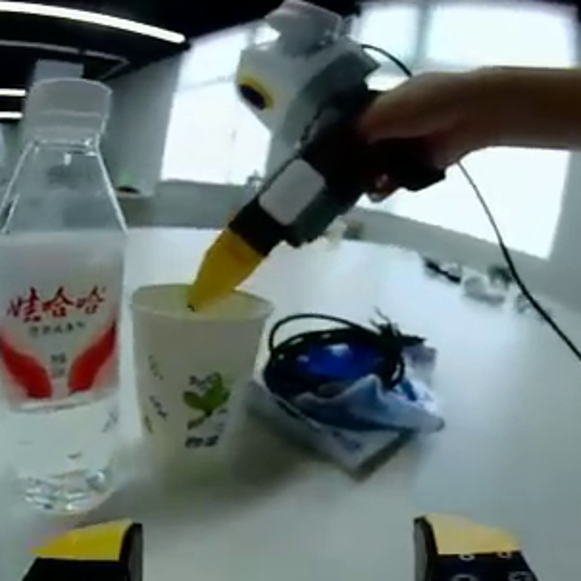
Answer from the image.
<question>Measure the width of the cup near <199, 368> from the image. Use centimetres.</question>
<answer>5.4</answer>
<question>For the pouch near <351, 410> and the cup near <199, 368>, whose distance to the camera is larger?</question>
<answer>pouch</answer>
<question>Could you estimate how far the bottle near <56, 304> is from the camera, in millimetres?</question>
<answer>122</answer>
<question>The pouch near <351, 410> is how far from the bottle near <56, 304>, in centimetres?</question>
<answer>18.6</answer>
